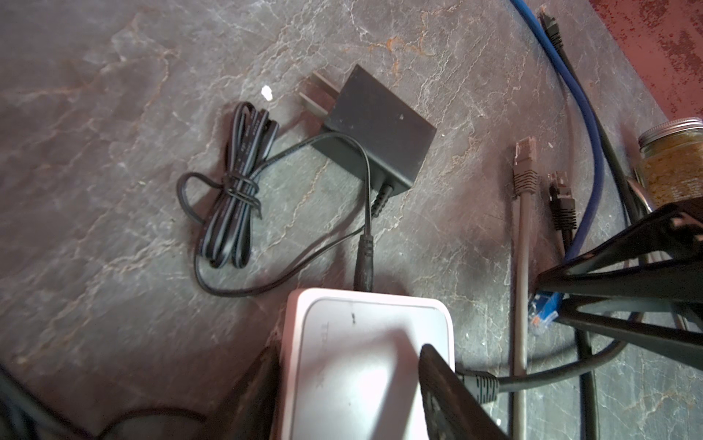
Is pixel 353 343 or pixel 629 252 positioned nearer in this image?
pixel 353 343

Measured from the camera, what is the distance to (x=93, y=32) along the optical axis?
0.329 ft

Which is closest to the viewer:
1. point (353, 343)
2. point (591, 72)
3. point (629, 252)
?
point (353, 343)

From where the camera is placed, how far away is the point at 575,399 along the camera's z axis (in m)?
0.158

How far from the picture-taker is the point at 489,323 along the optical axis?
145mm

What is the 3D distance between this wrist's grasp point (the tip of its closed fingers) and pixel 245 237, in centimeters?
6.0

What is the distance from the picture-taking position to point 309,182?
0.122m

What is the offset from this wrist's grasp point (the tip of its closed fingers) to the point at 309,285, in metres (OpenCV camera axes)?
(-0.017, -0.023, 0.017)

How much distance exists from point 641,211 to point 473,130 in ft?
0.666

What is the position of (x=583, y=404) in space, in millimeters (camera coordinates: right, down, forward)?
(152, 112, 160)

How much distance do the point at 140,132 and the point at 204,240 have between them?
0.164 feet

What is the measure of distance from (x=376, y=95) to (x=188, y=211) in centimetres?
9.3

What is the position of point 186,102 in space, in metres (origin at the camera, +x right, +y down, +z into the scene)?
(-0.071, -0.047, 0.108)

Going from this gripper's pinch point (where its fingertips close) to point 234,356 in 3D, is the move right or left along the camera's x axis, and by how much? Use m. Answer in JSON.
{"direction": "left", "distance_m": 0.043}

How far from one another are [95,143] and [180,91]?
0.121 ft

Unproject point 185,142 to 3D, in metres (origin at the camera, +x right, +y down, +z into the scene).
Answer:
(-0.069, -0.030, 0.104)

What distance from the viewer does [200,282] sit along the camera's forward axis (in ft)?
0.312

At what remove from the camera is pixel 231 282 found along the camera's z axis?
100mm

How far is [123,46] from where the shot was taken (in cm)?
10.3

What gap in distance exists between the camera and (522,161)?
0.181 m

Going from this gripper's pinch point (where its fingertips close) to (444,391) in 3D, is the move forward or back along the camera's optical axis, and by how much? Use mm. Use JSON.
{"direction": "back", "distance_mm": 23}

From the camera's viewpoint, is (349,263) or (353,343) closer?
(353,343)

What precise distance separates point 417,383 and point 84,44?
181mm

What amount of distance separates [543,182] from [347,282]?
0.605 ft

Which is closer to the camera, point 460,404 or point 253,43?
point 460,404

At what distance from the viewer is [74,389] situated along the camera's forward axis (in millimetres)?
77

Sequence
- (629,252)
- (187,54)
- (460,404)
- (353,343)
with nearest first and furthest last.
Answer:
(460,404), (353,343), (187,54), (629,252)
